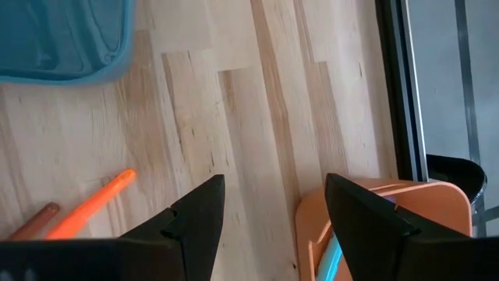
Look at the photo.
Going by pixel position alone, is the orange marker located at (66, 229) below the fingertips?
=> yes
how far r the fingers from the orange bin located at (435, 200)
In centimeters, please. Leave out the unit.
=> 20.3
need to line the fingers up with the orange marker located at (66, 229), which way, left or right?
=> left
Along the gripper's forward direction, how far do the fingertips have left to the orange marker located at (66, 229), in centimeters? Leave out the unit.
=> 7.1
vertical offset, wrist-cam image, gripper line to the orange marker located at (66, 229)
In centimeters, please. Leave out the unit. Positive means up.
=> -8.6
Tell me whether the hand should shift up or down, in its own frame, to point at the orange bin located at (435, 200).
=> down
